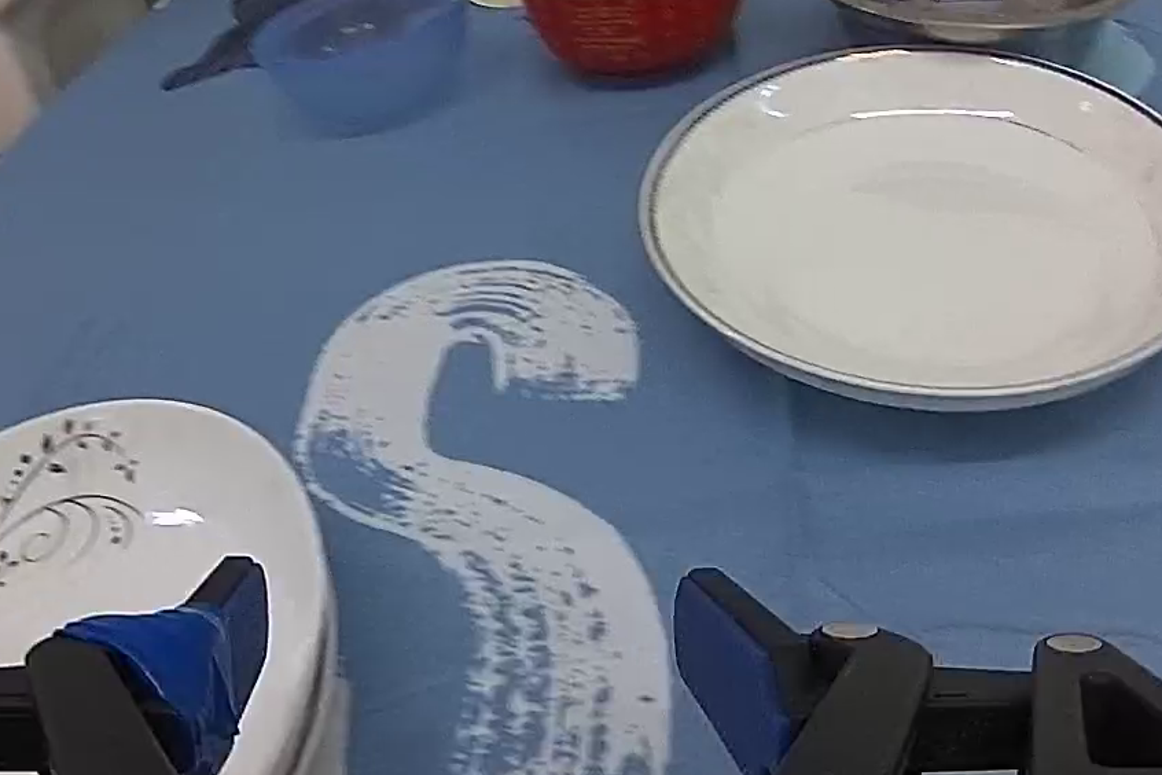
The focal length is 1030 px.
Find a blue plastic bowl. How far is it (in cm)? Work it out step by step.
Position in the image: (363, 57)
Opposite edges: (273, 82), (464, 25)
Size in pixels = √((464 − 273)² + (82 − 25)²) = 199 px
Physical size ≈ 8.6 cm
Depth = focal length × physical size / size in pixels = 1030 × 8.6 / 199 = 44.5 cm
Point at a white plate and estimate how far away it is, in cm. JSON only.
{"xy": [897, 224], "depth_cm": 30.6}
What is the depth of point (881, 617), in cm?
21.0
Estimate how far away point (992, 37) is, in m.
0.324
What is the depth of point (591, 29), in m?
0.398
